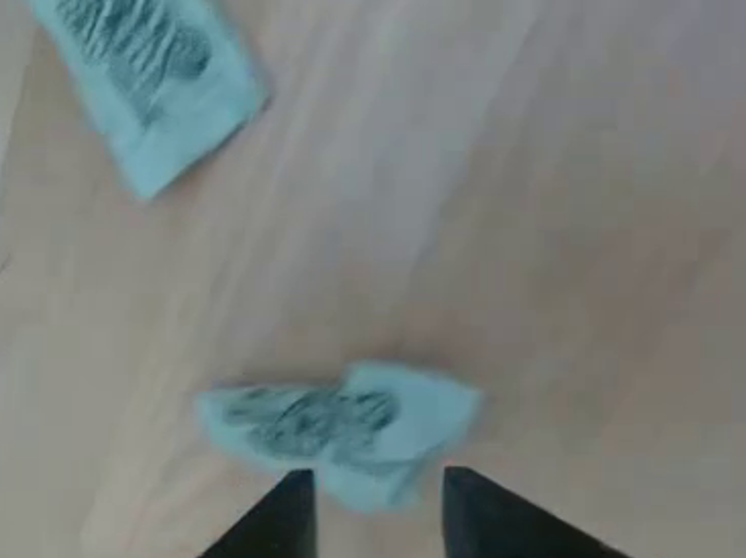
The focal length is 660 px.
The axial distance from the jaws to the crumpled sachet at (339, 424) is 3 cm.
